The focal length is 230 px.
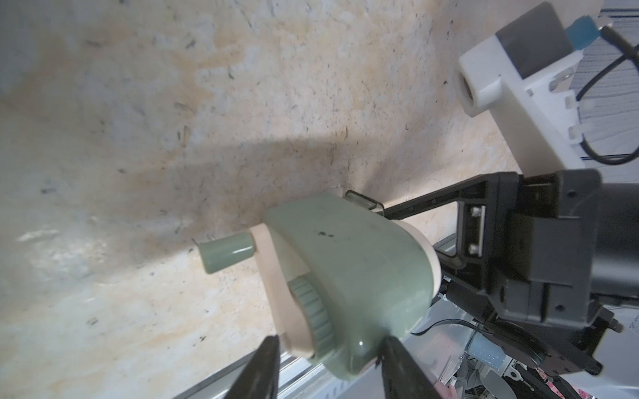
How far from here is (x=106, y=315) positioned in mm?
102

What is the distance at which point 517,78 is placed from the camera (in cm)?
11.8

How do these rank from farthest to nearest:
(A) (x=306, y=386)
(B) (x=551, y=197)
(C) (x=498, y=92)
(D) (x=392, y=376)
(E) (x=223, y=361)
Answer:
(A) (x=306, y=386)
(E) (x=223, y=361)
(C) (x=498, y=92)
(B) (x=551, y=197)
(D) (x=392, y=376)

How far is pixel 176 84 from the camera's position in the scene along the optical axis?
92 millimetres

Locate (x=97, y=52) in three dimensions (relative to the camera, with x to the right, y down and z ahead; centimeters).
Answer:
(-7.3, -4.5, 7.7)

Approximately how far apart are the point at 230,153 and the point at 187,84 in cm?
3.1

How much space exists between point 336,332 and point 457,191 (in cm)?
10.9

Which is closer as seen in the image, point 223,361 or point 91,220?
point 91,220

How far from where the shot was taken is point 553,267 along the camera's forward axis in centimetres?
9.6

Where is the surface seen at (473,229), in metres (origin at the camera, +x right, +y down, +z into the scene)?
(0.091, 0.017, 0.136)

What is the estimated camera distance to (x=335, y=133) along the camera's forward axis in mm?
144

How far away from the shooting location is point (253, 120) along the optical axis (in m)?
0.113

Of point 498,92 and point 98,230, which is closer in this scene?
point 98,230

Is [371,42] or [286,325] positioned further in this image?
[371,42]

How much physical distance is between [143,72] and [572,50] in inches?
7.30

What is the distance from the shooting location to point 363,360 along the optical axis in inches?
3.00

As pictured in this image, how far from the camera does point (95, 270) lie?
0.095 meters

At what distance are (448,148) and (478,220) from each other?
12.2cm

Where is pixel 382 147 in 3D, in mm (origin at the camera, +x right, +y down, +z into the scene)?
(48, -36, 174)

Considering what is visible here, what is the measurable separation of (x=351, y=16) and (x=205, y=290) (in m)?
0.160

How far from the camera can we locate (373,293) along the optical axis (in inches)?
3.17

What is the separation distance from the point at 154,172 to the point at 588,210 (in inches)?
6.92

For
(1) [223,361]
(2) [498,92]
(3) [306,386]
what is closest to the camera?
(2) [498,92]
